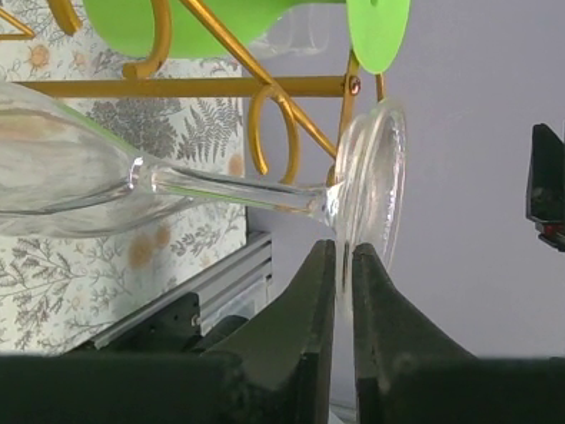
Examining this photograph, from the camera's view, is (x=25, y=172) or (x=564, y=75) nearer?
(x=25, y=172)

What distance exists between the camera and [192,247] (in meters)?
0.746

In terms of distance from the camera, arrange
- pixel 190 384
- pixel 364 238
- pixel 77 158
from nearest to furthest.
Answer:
pixel 190 384
pixel 364 238
pixel 77 158

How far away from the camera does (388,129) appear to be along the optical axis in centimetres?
16.4

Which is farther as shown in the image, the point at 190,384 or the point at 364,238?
the point at 364,238

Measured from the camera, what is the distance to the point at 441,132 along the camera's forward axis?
75.9cm

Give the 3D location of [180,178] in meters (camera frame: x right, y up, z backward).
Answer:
(-0.034, 0.012, -0.196)

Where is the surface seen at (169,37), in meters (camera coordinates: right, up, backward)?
(-0.026, 0.040, -0.129)

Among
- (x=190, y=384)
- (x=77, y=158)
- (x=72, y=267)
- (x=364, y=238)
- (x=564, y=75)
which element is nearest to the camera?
(x=190, y=384)

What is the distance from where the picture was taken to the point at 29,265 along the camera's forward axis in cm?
52.6

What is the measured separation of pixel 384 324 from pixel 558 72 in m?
0.698

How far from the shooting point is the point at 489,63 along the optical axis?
2.312 feet

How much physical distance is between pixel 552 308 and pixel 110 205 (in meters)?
0.709

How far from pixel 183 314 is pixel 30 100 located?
533mm

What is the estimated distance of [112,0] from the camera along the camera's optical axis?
31.3 cm

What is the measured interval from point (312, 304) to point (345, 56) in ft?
2.434

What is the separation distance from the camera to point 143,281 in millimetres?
669

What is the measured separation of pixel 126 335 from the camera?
0.641 metres

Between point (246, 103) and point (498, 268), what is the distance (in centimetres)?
43.7

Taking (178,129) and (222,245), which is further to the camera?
(222,245)

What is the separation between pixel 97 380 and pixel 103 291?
1.986 feet

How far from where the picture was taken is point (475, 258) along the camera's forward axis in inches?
30.80

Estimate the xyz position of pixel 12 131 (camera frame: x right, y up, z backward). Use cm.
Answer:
(-9.8, 3.0, -21.5)
